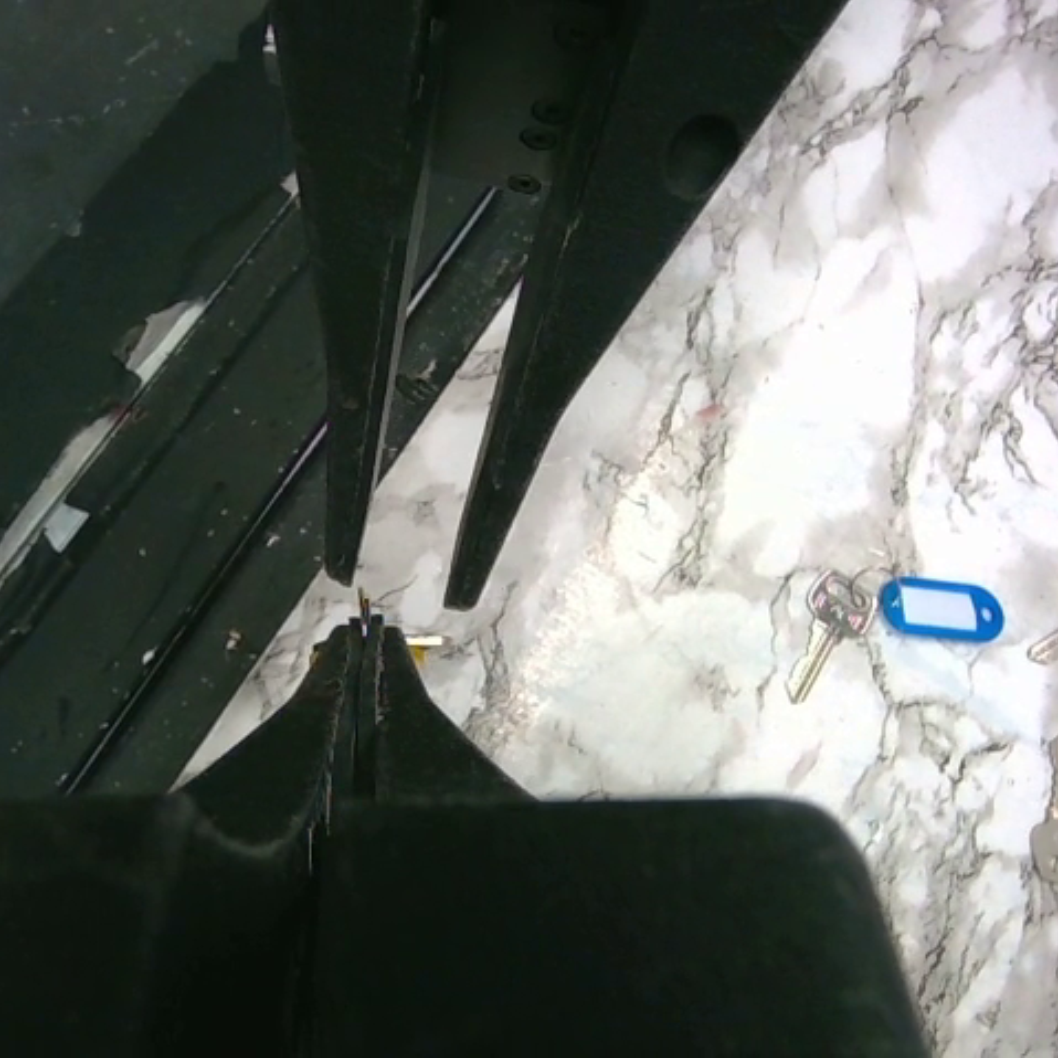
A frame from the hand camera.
Input: Width of the blue-tagged key at (919, 606) please. I need it in cm.
Output: Looks like 2.2 centimetres.
